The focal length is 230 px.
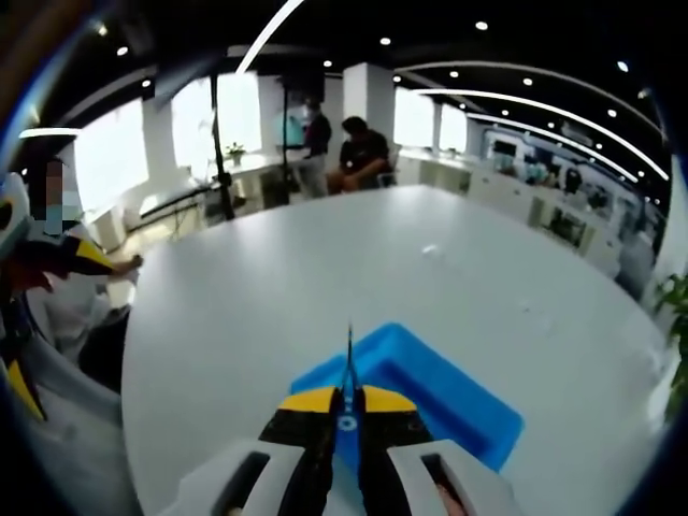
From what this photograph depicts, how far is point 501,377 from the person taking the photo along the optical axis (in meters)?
0.21

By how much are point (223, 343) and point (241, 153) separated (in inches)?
118.19

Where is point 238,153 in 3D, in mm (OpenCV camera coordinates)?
(-1398, -1567, 2387)

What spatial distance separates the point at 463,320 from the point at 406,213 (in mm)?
429

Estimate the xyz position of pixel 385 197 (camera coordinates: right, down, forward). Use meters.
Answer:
(0.138, -0.281, 0.783)

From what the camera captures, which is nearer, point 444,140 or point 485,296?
point 485,296

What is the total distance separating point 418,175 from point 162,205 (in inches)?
111.23

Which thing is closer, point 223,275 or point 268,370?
point 268,370

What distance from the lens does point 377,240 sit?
19.21 inches

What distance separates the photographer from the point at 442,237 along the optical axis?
1.695 ft

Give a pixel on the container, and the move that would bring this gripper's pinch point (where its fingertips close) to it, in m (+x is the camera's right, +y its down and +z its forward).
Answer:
(450, 404), offset (0.095, 0.062, 0.051)

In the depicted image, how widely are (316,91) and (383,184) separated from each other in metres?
1.07

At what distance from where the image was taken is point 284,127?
4.698ft

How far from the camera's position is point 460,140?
475.2 cm

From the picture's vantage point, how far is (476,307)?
1.019 ft

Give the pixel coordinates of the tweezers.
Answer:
(349,360)

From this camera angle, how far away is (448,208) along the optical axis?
72.0cm

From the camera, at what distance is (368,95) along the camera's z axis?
105.43 inches

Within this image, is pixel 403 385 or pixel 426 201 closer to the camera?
pixel 403 385
